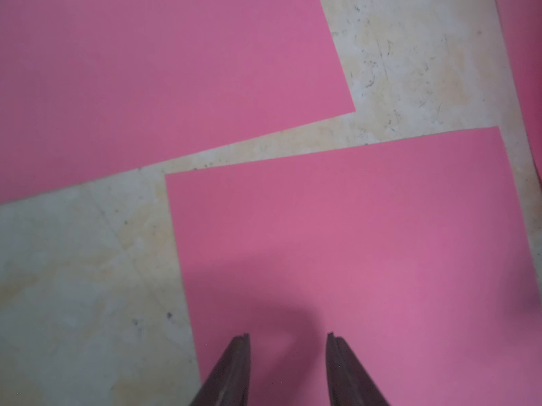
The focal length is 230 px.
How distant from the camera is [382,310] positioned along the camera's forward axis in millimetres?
104

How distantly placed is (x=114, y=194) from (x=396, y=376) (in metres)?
0.144

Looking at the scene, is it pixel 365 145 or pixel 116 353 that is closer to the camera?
pixel 116 353

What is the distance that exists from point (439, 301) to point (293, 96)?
0.120 meters

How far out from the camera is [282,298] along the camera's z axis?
0.316 feet

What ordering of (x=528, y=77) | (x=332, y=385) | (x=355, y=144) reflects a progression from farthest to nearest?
1. (x=528, y=77)
2. (x=355, y=144)
3. (x=332, y=385)

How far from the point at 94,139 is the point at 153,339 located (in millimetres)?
75

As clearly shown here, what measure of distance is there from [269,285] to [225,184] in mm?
44

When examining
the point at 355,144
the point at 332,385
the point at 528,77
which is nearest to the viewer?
the point at 332,385

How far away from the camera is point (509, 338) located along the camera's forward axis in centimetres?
11.7

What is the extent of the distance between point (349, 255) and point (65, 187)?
0.118 m

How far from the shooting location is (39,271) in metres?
0.082

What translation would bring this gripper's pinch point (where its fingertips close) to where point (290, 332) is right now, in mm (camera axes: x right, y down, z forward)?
(5, -2, 2)

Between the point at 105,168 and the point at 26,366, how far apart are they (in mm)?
68

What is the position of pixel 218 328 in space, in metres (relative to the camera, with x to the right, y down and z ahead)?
(-0.021, 0.047, 0.090)

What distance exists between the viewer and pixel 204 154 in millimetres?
98

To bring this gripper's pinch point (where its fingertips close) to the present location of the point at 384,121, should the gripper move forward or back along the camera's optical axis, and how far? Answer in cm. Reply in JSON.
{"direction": "forward", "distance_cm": 2.4}

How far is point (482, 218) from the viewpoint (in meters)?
0.122

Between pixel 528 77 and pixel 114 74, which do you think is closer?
pixel 114 74

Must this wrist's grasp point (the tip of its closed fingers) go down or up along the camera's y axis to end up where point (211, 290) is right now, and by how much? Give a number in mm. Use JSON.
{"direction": "up", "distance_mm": 20}

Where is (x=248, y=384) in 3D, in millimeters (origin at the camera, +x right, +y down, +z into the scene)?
(-9, 67, 87)

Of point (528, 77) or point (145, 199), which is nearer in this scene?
point (145, 199)

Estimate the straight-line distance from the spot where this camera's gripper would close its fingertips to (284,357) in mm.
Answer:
8

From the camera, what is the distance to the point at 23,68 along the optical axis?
0.290 ft

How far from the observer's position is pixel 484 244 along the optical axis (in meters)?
0.120

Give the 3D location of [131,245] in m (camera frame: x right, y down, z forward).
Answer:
(-0.053, 0.015, 0.088)

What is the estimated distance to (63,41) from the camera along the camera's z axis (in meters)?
0.092
